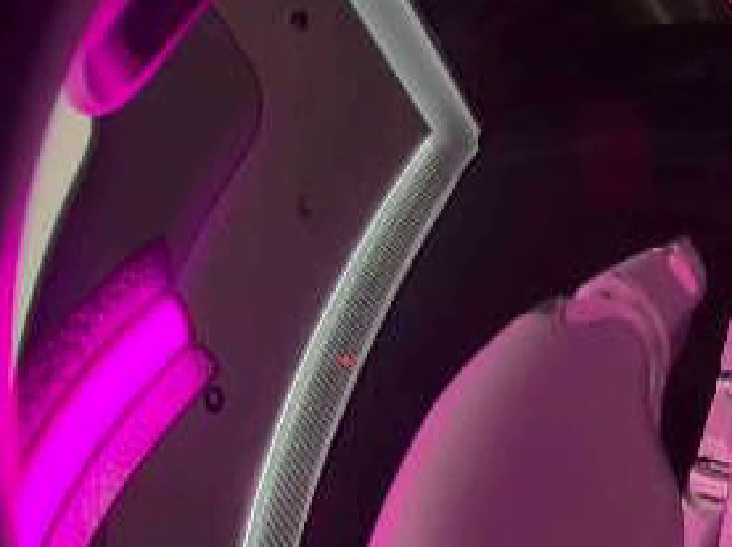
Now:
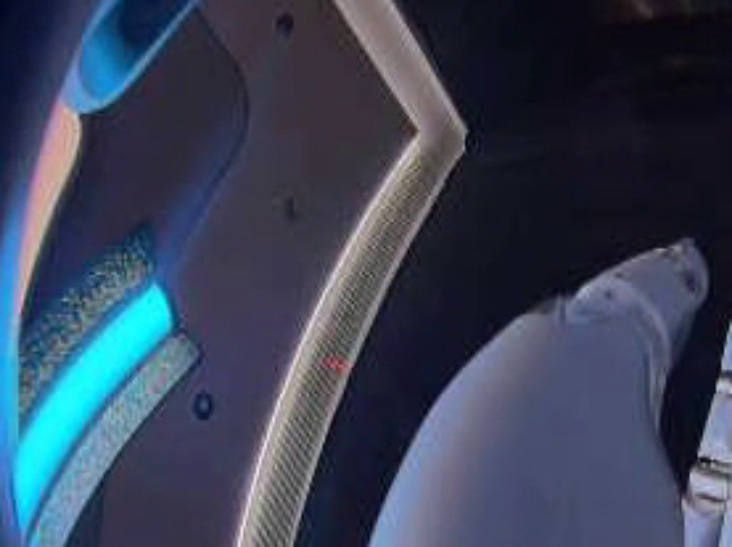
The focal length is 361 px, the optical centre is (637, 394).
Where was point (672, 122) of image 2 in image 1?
[685, 133]
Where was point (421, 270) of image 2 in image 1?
[431, 272]
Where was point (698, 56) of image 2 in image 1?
[713, 66]
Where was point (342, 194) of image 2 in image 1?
[353, 192]
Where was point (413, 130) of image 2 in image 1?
[427, 130]
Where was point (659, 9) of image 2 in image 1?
[674, 16]
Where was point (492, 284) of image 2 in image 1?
[503, 290]
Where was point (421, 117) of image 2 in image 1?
[436, 118]
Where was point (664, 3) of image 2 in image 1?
[680, 11]
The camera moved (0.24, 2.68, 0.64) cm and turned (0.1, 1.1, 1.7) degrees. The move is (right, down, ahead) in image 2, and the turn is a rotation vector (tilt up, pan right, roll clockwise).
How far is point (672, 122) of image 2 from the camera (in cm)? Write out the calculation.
Same point in image 1: (685, 133)
Lens distortion: too large to triangulate
Depth ≈ 102.0 cm
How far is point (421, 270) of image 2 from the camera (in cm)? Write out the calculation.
Same point in image 1: (431, 272)
Lens distortion: too large to triangulate
Depth ≈ 115.0 cm
